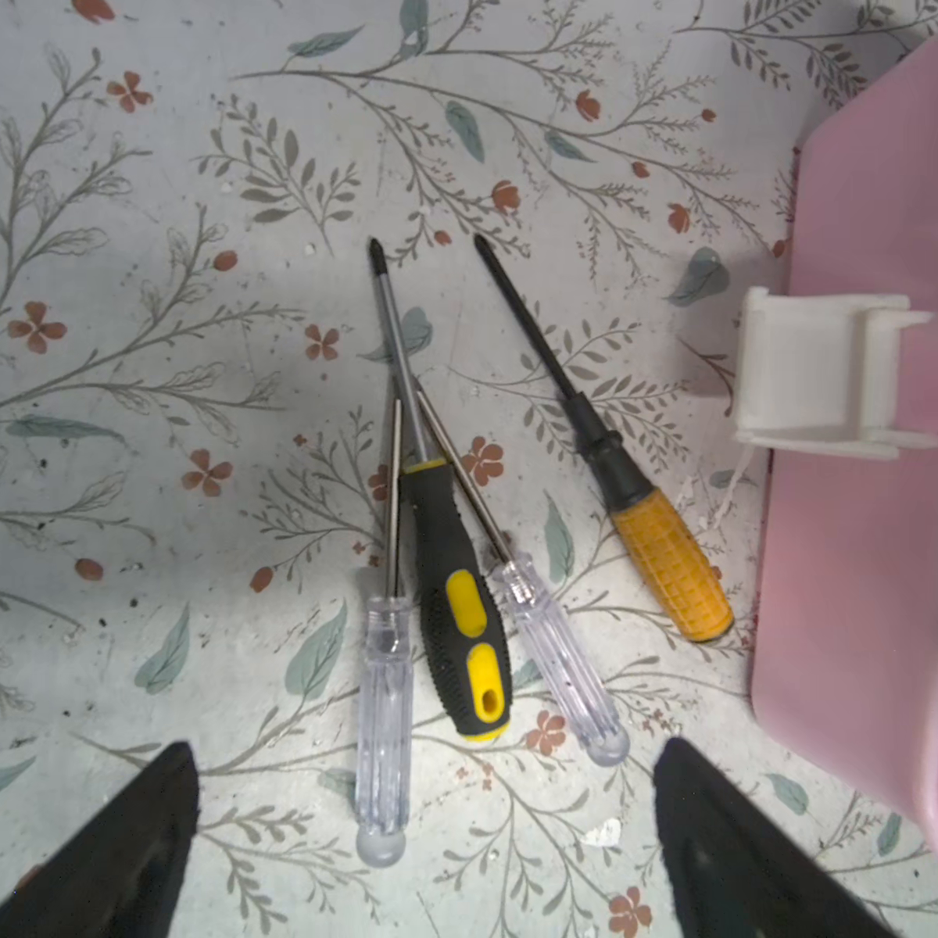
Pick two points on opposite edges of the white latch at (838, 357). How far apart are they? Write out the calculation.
Physical span ≈ 4.9 cm
Opposite edges: (833, 453), (842, 295)
Span in pixels = √((842 − 833)² + (453 − 295)²) = 158 px
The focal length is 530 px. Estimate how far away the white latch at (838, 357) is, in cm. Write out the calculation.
Depth = focal length × physical span ÷ span in pixels = 530 × 4.9 ÷ 158 = 16.4 cm
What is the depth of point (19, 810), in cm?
15.1
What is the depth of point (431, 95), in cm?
19.3
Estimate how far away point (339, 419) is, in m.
0.179
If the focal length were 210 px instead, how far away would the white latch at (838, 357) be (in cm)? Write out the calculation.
Depth = focal length × physical span ÷ span in pixels = 210 × 4.9 ÷ 158 = 6.5 cm
